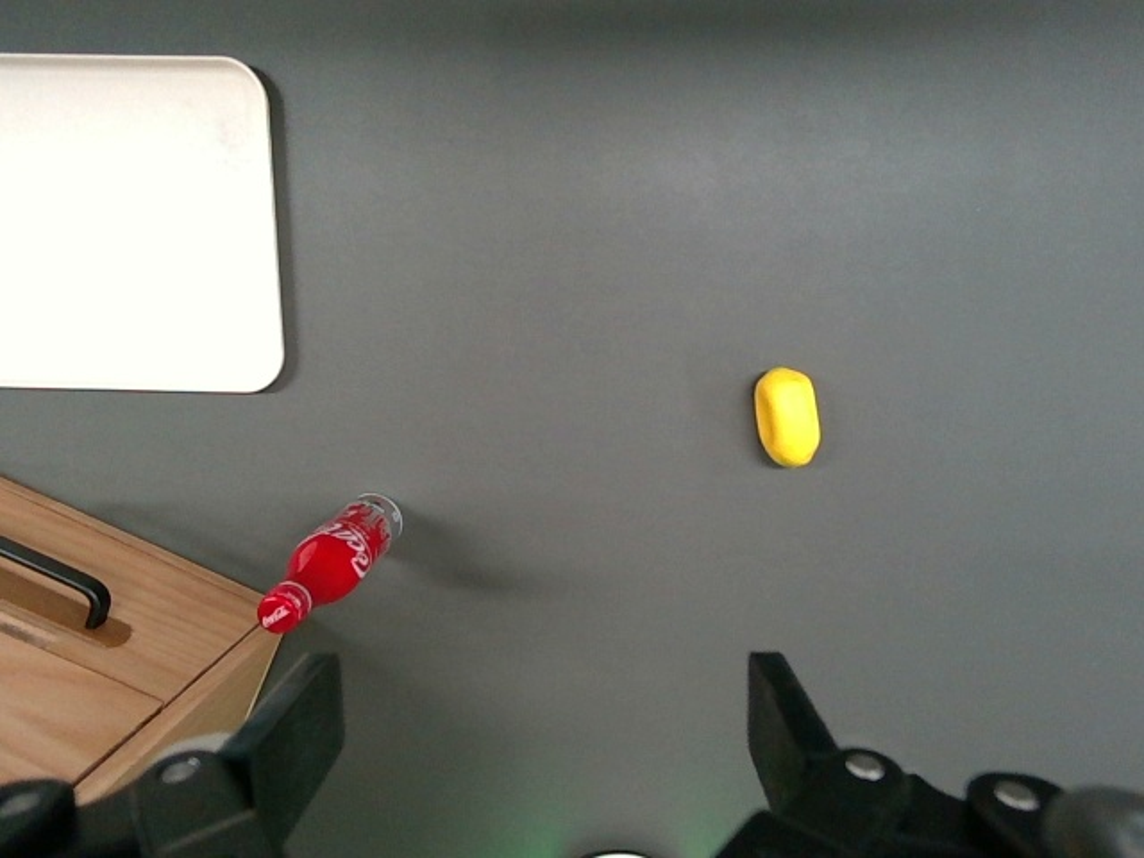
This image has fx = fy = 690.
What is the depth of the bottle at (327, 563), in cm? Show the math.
Physical span ≈ 5.2 cm
Opposite edges: (303, 539), (353, 589)
Apparent span = √((353 − 303)² + (589 − 539)²) = 71 px
Depth = focal length × physical span / apparent span = 690 × 5.2 / 71 = 50.5 cm
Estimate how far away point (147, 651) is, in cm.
50.3
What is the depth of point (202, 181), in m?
0.561
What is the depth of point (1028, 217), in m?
0.553
